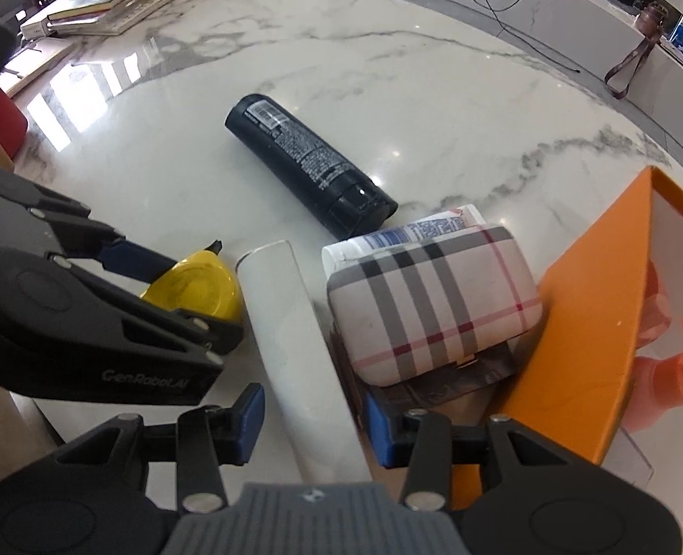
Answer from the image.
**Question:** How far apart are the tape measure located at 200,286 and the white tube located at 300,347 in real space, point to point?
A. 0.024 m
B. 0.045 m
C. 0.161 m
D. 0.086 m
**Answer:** D.

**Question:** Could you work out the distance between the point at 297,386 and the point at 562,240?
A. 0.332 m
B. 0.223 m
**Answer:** B.

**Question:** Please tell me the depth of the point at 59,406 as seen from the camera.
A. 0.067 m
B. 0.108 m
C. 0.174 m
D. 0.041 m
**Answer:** C.

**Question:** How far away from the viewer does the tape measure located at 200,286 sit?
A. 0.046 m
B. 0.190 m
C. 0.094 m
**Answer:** B.

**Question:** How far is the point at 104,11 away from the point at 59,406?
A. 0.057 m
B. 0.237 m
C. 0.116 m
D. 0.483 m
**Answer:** D.

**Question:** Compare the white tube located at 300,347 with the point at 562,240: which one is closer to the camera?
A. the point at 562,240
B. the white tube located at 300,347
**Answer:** B.

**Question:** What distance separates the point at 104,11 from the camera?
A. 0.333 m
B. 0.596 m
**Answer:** A.

